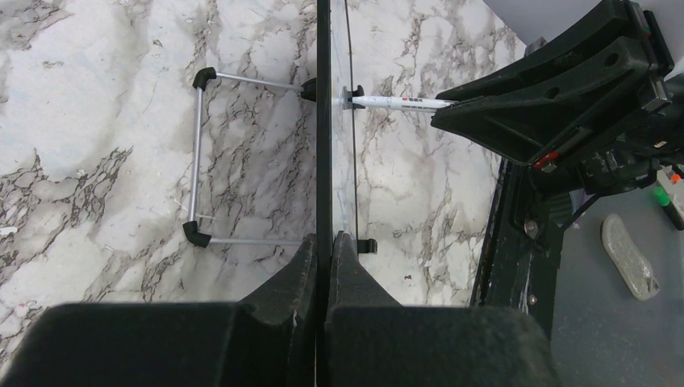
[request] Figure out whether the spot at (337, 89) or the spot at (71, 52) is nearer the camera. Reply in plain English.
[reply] Between the spot at (71, 52) and the spot at (337, 89), the one that comes first in depth is the spot at (337, 89).
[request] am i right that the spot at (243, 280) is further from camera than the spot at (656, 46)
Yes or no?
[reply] Yes.
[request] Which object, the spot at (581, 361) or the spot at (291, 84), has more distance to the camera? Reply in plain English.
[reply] Ranking the spot at (581, 361) and the spot at (291, 84) by depth, the farther comes out as the spot at (581, 361).
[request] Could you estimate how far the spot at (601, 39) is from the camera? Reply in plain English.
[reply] The spot at (601, 39) is at a depth of 8 inches.
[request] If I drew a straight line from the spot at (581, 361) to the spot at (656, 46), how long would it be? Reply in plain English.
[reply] The direct distance between the spot at (581, 361) and the spot at (656, 46) works out to 18 inches.
